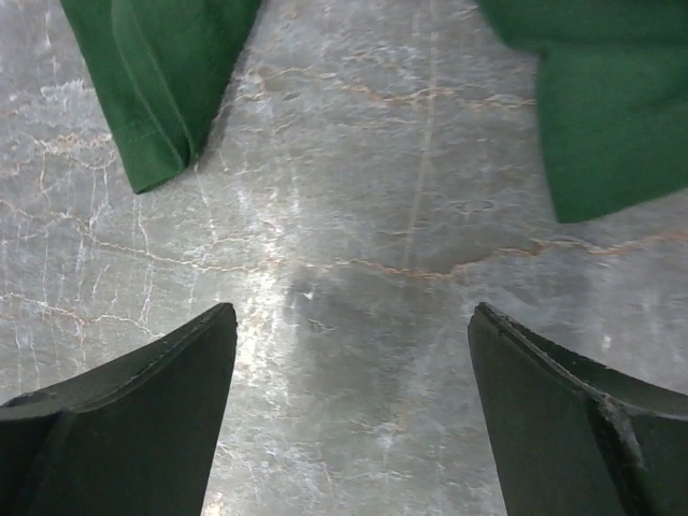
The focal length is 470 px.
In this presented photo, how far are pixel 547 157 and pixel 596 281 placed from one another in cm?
4.6

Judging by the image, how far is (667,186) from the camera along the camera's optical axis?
0.419ft

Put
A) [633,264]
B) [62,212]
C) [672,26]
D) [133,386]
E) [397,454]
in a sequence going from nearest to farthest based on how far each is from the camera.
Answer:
[133,386]
[672,26]
[633,264]
[397,454]
[62,212]

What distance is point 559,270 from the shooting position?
0.154 m

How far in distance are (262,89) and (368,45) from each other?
0.041m

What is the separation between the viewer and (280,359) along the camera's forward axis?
0.585 ft

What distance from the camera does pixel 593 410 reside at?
7.0 centimetres

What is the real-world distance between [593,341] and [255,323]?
12.1 cm

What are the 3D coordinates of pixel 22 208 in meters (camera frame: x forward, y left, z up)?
(0.197, 0.135, 0.021)

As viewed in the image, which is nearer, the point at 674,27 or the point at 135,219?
the point at 674,27

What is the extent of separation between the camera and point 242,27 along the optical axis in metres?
0.170

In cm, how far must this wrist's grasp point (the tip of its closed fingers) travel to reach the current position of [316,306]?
2.7

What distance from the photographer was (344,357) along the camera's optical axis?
17.3cm

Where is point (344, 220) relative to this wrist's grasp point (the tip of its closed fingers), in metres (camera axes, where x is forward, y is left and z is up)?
(0.019, 0.002, 0.031)

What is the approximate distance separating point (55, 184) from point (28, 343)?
0.229 ft

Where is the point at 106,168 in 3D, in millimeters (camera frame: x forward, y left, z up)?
(188, 95, 36)

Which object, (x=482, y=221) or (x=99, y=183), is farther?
(x=99, y=183)

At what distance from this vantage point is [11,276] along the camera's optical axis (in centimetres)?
20.0

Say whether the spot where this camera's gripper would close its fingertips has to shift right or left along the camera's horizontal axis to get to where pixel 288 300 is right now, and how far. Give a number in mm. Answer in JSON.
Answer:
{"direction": "left", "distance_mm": 23}

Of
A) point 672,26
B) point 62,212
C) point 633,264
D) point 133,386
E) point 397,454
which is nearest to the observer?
point 133,386

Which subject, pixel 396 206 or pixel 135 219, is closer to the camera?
pixel 396 206

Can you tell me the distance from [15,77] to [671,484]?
0.808 feet

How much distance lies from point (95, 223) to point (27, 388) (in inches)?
3.21

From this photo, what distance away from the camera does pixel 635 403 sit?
0.227 feet

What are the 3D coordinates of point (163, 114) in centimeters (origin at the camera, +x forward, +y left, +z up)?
(16.4, 6.3, 5.0)

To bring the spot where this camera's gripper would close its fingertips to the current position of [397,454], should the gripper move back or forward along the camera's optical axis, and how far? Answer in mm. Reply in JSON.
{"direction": "forward", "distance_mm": 22}

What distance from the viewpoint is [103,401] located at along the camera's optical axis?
7.5cm
